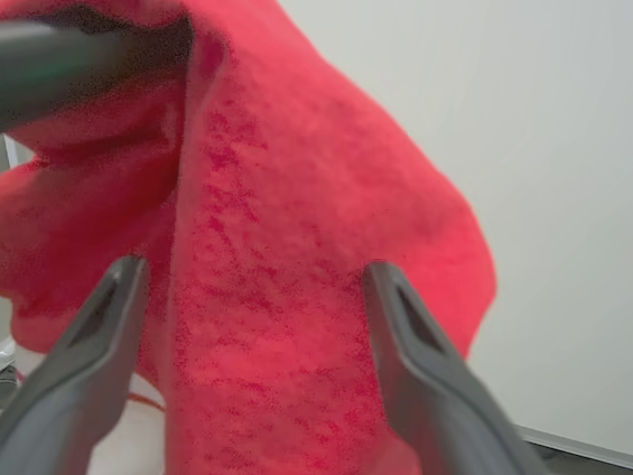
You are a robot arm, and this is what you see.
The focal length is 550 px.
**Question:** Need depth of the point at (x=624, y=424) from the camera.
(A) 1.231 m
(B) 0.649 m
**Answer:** (B)

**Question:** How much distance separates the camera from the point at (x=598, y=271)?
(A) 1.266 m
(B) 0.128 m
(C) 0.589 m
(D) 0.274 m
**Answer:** (C)

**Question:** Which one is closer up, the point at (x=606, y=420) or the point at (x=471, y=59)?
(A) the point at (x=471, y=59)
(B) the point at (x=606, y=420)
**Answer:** (A)

